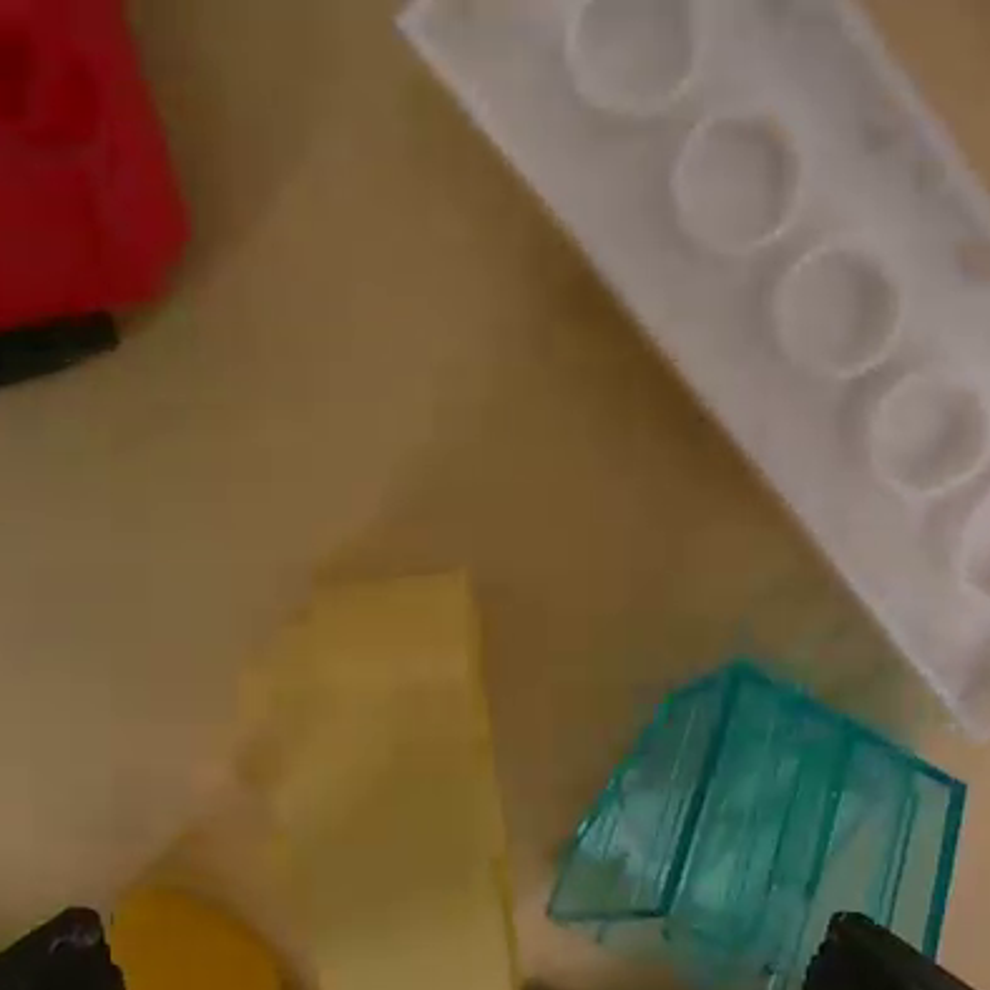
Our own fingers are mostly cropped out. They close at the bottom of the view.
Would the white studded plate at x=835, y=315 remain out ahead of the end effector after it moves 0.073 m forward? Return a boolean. False
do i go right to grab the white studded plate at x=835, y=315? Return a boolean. True
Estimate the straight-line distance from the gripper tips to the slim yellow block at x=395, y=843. Around 0.014 m.
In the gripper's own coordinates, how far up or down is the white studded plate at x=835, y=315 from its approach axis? Up 0.056 m.
